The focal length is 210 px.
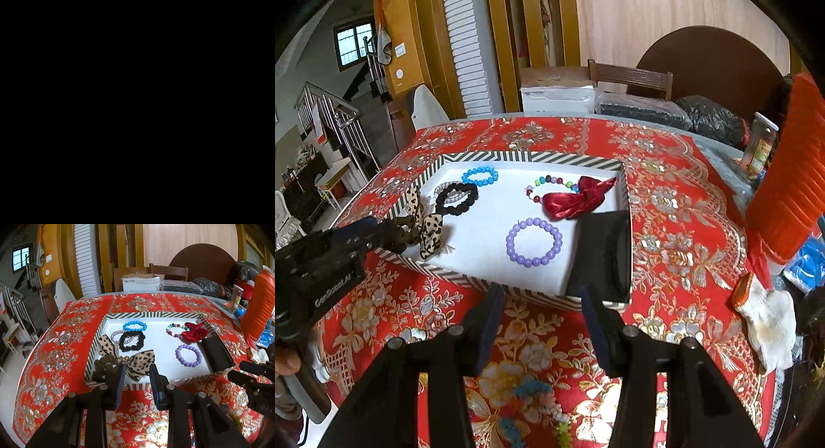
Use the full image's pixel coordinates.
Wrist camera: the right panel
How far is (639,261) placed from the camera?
8.67 inches

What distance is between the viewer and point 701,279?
0.634 ft

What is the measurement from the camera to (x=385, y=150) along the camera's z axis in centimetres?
185.8

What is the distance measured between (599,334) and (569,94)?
0.72 metres

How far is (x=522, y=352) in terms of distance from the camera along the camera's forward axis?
0.557ft

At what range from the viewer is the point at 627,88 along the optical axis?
2.882 ft

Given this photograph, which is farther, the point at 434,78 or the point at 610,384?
the point at 434,78

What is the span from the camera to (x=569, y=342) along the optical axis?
0.566 ft

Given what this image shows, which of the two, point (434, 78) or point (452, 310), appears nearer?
point (452, 310)

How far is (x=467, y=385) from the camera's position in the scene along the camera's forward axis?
0.15m

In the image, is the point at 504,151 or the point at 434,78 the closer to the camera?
the point at 504,151

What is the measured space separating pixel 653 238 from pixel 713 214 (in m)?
0.14

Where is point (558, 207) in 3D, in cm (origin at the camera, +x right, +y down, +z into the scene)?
(2.2, -3.4, 25.5)

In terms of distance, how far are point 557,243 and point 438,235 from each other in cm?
13.6

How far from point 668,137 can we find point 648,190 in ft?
0.94

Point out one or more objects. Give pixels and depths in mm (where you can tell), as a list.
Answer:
- purple bead bracelet [533, 241]
- black box [602, 255]: 185 mm

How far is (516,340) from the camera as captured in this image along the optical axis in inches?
6.98

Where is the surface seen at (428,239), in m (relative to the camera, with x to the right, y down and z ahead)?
(-0.141, 0.005, 0.240)
